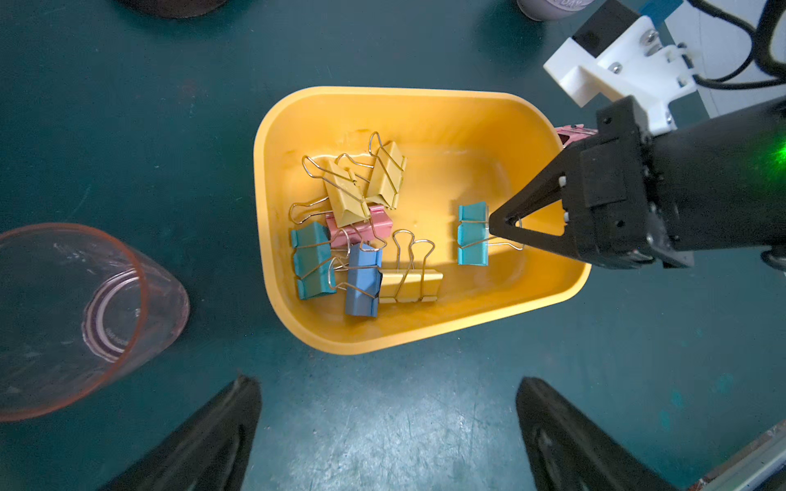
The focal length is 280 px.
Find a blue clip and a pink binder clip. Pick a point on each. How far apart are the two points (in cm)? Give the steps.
Blue clip: pixel (312, 258), depth: about 20.3 cm
Pink binder clip: pixel (358, 230), depth: about 21.6 cm
Gap in the image plane: about 3.8 cm
Depth gap = 21.6 - 20.3 = 1.3 cm
Total distance = sqrt(gap in the image plane^2 + depth gap^2) = sqrt(3.8^2 + 1.3^2) = 4.0 cm
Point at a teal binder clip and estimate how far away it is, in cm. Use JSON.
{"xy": [473, 213], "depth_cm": 25.3}
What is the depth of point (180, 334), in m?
0.188
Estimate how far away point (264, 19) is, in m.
0.262
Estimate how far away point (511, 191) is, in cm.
27.7
